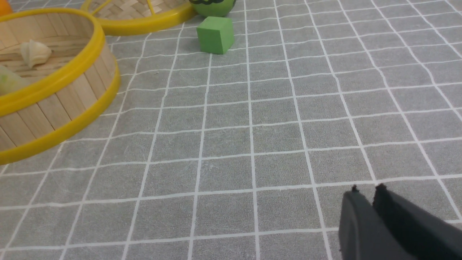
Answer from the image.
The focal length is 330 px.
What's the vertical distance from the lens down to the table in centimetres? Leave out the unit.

22.3

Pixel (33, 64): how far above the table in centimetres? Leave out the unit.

3.1

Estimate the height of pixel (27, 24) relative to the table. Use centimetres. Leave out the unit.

5.4

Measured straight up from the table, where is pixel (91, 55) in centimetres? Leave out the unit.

6.1

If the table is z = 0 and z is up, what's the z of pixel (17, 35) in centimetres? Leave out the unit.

4.4

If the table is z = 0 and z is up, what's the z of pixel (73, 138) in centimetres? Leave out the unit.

0.0

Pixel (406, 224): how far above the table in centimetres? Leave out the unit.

13.6

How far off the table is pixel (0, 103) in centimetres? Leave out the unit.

6.5

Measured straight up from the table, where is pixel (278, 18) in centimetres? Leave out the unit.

0.0

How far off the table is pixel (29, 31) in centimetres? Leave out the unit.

4.4

